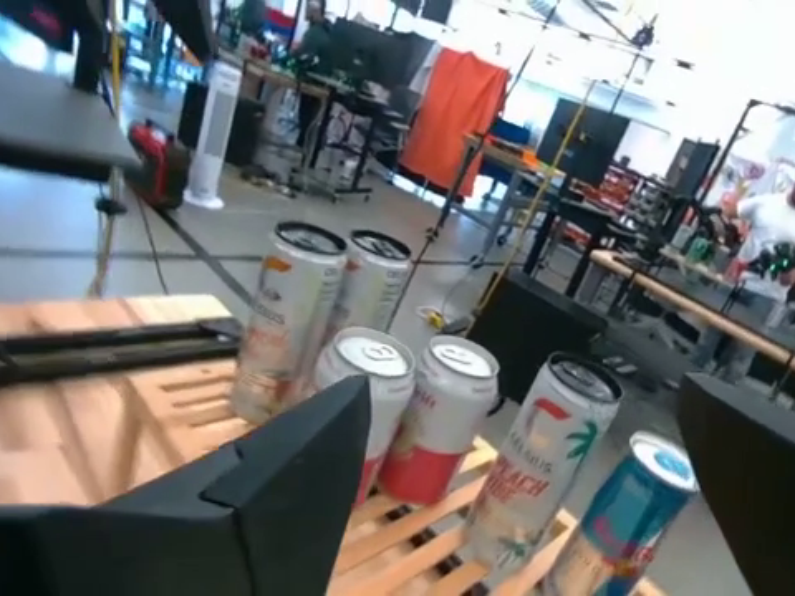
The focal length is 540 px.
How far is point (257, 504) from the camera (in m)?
0.061
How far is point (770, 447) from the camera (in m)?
0.078
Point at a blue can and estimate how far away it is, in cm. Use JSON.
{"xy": [643, 495], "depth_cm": 33.5}
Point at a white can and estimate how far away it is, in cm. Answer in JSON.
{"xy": [378, 255], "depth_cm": 43.1}
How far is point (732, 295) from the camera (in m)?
2.657
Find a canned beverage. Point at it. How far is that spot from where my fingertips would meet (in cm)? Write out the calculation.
Where the fingertips would meet: at (530, 392), depth ≈ 10.9 cm
Canned beverage: at (567, 414), depth ≈ 33.9 cm
Ahead = object depth − fingertip depth = 33.9 − 10.9 = 23.0 cm
Right of the fingertips ≈ 4.6 cm
Down from the fingertips ≈ 5.4 cm
Total distance = √(ahead² + right² + down²) = √(23.0² + 4.6² + 5.4²) = 24.1 cm
